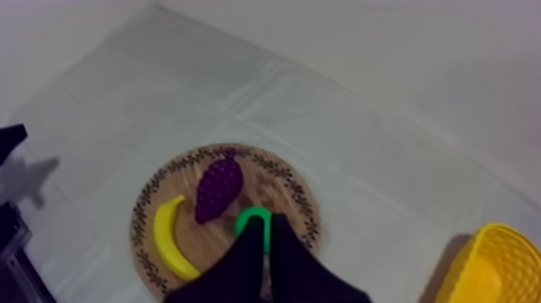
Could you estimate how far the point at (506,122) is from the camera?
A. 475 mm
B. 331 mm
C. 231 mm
A. 475 mm
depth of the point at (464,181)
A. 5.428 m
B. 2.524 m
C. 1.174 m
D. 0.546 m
D. 0.546 m
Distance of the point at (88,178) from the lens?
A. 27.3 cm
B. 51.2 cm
B. 51.2 cm
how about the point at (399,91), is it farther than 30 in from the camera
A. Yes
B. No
B. No
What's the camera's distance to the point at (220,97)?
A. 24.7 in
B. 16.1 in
A. 24.7 in
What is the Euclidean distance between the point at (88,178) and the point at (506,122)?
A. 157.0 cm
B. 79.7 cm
B. 79.7 cm
